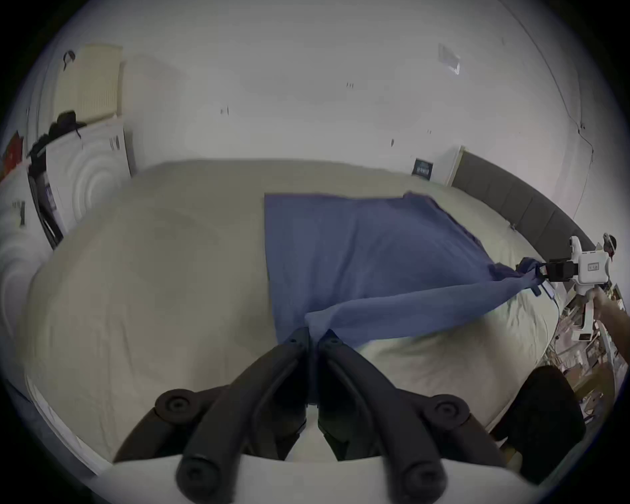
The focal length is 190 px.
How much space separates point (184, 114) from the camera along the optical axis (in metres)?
0.667

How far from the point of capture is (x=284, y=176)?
2.137 ft

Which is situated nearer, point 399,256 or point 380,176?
point 399,256

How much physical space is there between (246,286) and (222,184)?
443 millimetres

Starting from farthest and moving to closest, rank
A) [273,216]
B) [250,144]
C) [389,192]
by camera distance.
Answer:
[250,144]
[389,192]
[273,216]

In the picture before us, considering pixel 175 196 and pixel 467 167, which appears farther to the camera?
pixel 467 167

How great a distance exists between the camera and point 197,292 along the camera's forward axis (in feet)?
0.735

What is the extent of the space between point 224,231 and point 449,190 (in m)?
1.243

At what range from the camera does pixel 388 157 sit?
3.433 ft

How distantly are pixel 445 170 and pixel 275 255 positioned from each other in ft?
4.943

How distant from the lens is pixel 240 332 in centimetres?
19.6

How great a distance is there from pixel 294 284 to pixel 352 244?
13.7 cm

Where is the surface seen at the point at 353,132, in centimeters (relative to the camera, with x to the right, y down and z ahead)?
(21.5, -67.7, 92.2)

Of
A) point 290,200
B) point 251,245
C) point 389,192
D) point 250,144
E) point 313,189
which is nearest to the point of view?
point 251,245

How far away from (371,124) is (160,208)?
1.090 meters

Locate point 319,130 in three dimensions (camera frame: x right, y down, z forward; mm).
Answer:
(22, -659, 891)

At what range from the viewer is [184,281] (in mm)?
232

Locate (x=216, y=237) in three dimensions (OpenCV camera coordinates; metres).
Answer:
(-0.183, -0.027, 0.321)

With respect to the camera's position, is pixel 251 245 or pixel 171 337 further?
pixel 251 245

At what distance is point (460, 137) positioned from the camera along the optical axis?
3.194ft

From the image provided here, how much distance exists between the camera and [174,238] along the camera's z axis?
0.300m

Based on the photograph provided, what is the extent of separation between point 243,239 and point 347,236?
0.192 meters

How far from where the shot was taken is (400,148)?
1011 mm
